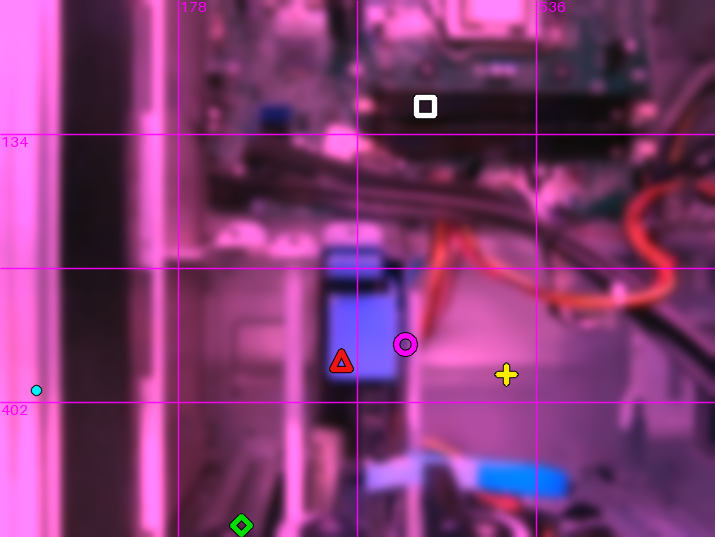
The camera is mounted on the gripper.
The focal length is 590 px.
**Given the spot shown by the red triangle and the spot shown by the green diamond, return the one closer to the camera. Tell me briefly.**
The spot shown by the red triangle, I think.

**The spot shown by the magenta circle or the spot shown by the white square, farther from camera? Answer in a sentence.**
The spot shown by the white square is the farther one.

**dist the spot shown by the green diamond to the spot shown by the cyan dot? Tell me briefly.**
Looks like 16.9cm.

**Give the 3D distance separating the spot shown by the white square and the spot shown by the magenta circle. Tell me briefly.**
Estimated: 16.6cm.

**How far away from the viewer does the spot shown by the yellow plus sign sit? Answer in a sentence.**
It's 34.3cm away.

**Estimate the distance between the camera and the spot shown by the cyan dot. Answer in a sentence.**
It's about 33.6cm away.

